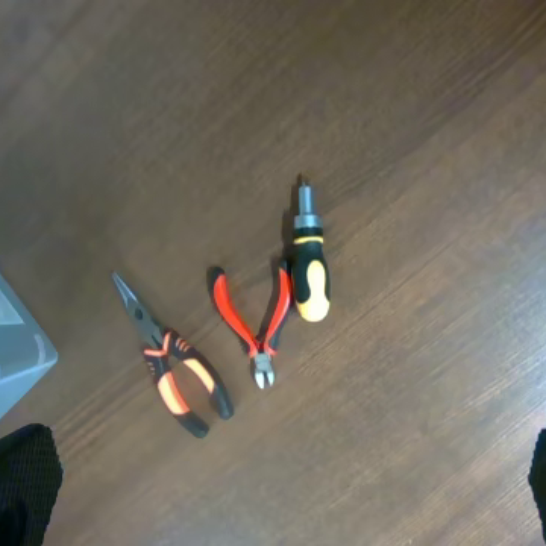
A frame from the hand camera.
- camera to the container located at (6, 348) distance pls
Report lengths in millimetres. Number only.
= 394
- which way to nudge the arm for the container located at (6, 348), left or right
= left
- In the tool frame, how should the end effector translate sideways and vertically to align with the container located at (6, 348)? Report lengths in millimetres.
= left 233, down 149
